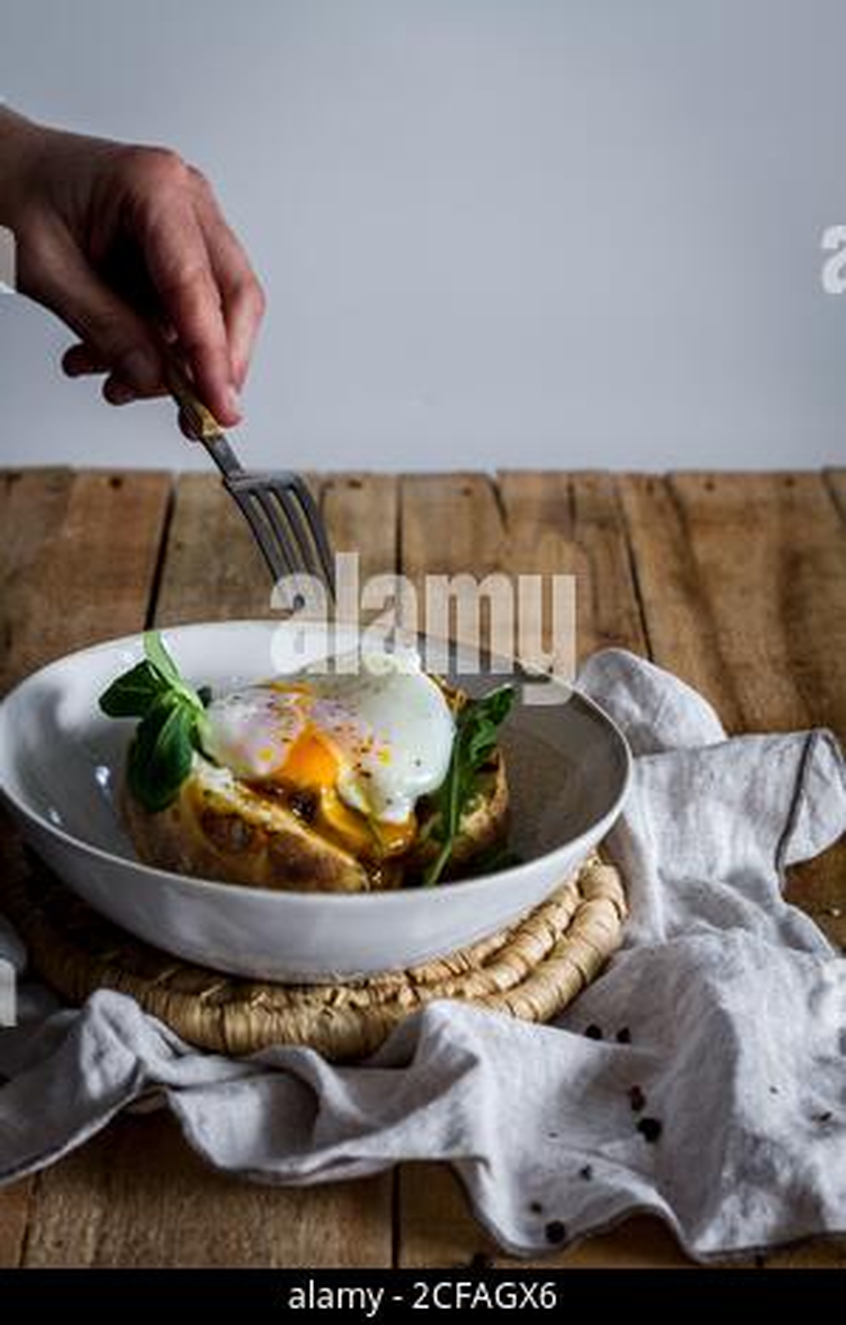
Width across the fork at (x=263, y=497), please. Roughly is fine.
2 centimeters.
